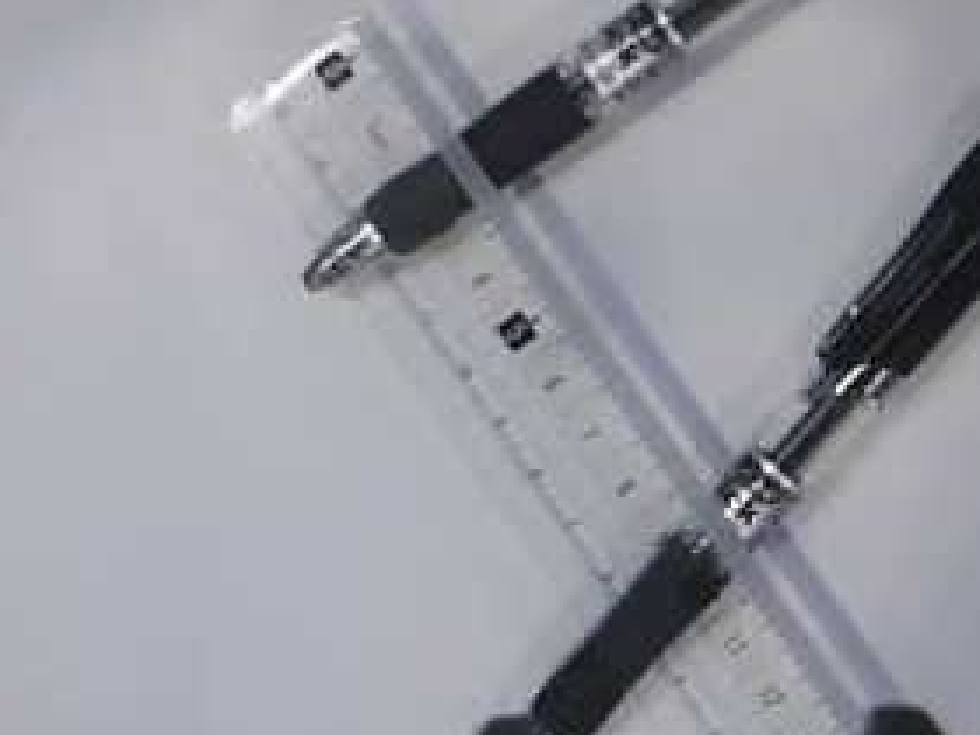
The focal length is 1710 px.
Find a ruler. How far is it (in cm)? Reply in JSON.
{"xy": [600, 453], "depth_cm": 28.1}
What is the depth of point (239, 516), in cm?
29.3
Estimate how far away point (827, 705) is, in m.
0.278
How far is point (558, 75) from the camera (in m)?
0.270
